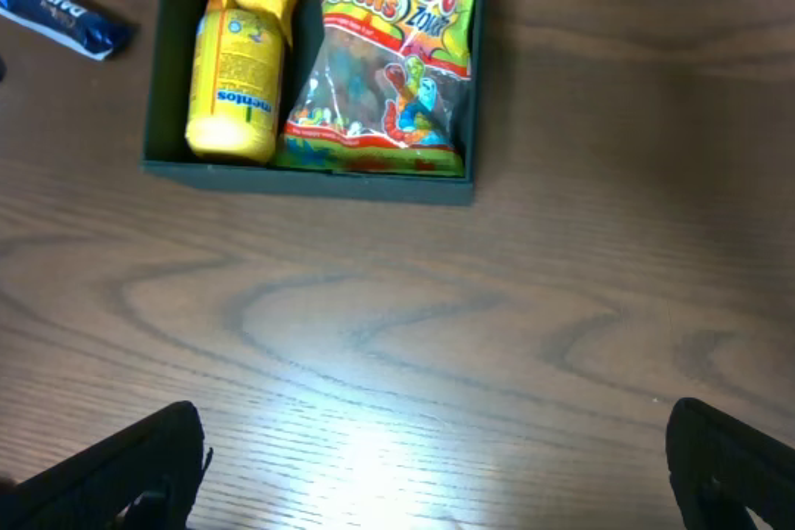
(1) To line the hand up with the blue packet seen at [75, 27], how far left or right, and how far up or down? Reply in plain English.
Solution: Move 25.9 cm left and 8.5 cm up.
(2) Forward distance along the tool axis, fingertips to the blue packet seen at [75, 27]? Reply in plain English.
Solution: Estimated 31.2 cm.
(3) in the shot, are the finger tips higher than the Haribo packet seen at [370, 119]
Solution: No.
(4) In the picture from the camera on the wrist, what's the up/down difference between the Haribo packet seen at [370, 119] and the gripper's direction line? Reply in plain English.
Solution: Move 2.7 cm up.
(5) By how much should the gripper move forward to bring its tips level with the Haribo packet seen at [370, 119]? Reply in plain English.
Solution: 25.1 cm ahead.
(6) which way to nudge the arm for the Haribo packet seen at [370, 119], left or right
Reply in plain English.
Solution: The Haribo packet seen at [370, 119]? left.
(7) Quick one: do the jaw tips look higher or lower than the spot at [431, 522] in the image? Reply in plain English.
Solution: In the image, the jaw tips appear higher than the spot at [431, 522].
